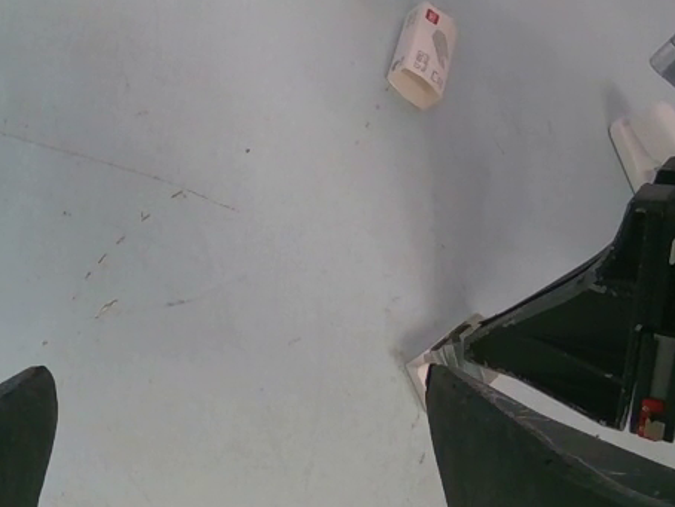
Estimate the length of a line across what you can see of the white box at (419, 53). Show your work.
Physical size ≈ 3.2 cm
Endpoints: (397, 46), (449, 63)
Apparent size = √((449 − 397)² + (63 − 46)²) = 55 px
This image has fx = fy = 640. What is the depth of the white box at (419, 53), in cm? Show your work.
Depth = focal length × physical size / apparent size = 640 × 3.2 / 55 = 37.2 cm
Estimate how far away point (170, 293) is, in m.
0.264
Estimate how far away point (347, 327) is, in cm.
31.0
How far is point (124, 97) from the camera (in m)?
0.271
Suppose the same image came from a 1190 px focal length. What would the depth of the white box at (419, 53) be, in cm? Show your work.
Depth = focal length × physical size / apparent size = 1190 × 3.2 / 55 = 69.2 cm
